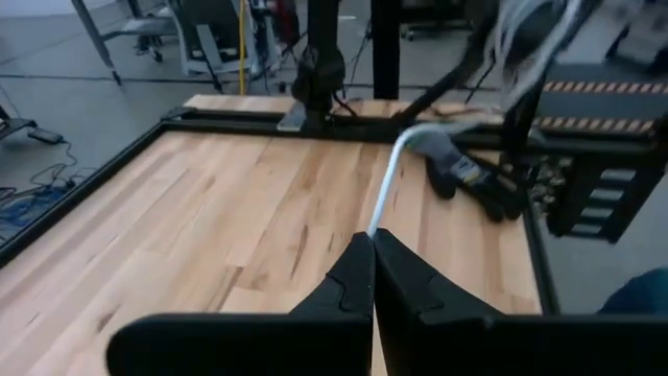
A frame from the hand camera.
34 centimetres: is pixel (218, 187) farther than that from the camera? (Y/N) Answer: Y.
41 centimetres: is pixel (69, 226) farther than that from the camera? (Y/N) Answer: Y.
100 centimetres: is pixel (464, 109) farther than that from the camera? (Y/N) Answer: N.
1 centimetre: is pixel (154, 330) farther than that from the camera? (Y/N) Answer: Y.
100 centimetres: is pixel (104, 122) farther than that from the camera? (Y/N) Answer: Y.
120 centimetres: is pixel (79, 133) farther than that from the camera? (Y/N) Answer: Y.
